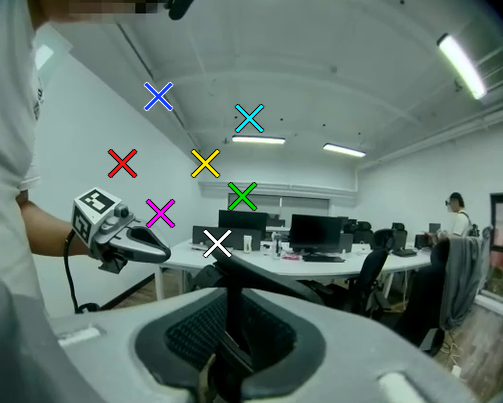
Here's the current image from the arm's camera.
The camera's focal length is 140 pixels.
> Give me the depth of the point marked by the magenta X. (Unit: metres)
2.4 meters.
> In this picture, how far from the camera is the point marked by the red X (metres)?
1.5 meters.
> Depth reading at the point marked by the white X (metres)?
1.7 meters.
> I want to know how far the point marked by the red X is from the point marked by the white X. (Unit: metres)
1.7 meters.
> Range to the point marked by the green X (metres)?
5.2 meters.
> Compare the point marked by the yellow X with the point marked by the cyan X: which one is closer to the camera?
The point marked by the cyan X.
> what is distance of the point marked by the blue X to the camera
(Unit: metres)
2.2 meters.
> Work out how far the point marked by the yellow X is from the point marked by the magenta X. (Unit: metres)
2.9 meters.
